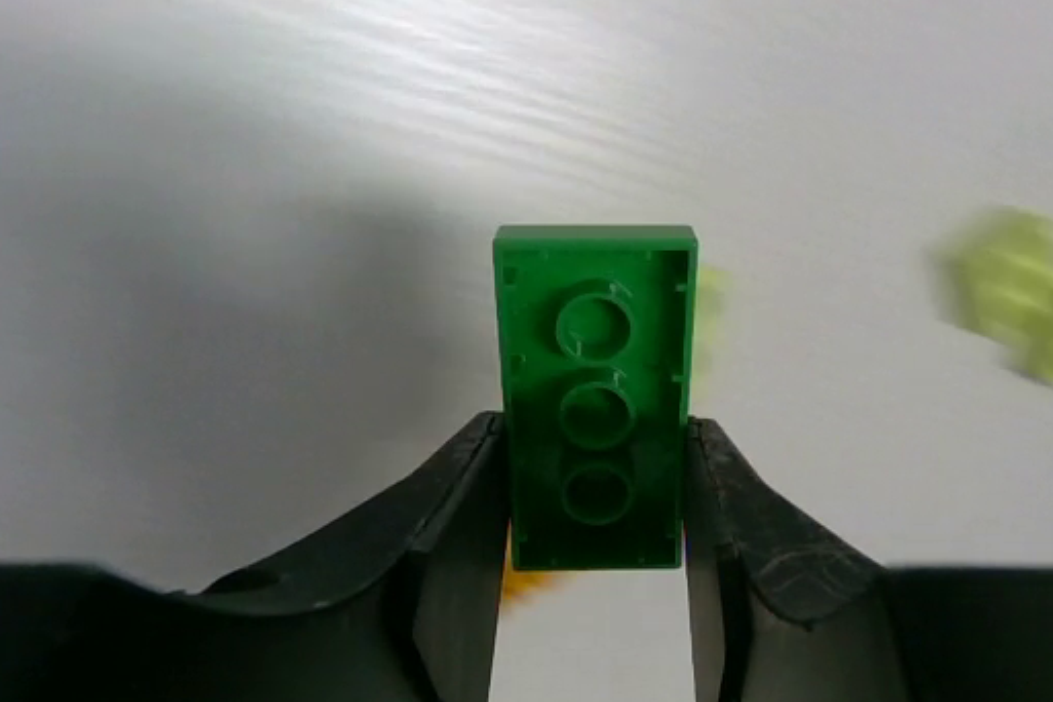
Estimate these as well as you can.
**Not the length, the width: how wide is the dark green rectangular plastic brick at (594, 300)? Report lengths in cm. Roughly is fine. Tell me briefly.**
Something like 3 centimetres.

